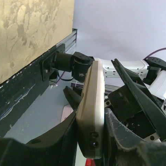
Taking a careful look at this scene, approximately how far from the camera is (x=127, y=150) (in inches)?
1.63

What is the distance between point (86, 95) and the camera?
0.115m

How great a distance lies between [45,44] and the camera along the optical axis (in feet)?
1.519

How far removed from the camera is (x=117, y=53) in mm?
770

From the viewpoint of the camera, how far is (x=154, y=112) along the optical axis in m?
0.179

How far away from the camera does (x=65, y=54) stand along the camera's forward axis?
0.513 meters

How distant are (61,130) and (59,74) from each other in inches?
20.46

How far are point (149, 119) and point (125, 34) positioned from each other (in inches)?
24.32

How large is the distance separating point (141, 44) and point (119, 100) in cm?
58.3

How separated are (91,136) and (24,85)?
0.321 metres

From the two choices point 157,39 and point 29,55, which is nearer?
point 29,55

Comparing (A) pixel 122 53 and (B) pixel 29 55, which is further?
(A) pixel 122 53

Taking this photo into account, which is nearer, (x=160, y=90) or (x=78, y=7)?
(x=160, y=90)

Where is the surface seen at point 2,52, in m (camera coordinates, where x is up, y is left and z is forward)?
(0.056, 0.148, 0.294)

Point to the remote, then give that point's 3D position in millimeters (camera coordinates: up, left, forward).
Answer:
(92, 103), at (-15, -7, 107)

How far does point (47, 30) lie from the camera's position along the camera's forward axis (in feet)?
1.490

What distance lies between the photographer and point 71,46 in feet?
2.388

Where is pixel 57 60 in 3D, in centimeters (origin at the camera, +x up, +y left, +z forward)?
(7.5, 8.4, 50.9)
